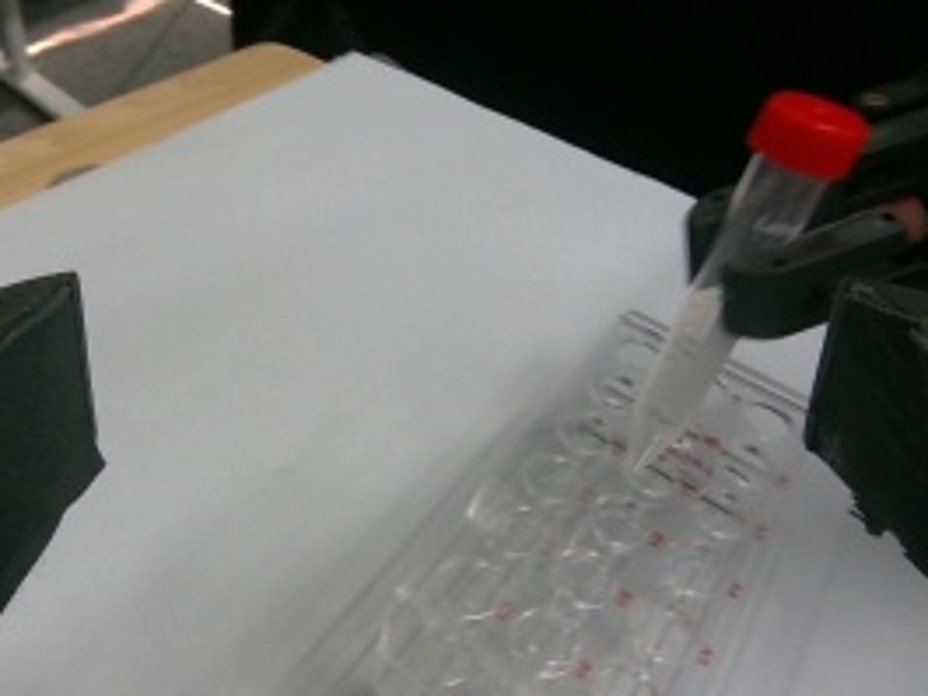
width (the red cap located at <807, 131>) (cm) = 2.2
